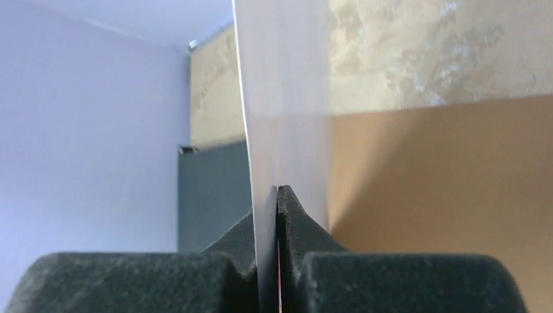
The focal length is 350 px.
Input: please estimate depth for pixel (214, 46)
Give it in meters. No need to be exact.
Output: Pixel (214, 46) sits about 0.71 meters away.
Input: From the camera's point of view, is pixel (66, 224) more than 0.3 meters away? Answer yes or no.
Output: yes
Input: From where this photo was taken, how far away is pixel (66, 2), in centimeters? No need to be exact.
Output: 64 centimeters, roughly.
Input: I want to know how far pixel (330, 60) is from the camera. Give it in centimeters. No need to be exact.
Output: That's 48 centimeters.
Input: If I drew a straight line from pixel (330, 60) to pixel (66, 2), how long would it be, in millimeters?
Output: Somewhere around 512 millimeters.
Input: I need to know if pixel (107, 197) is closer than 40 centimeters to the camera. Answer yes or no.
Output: no
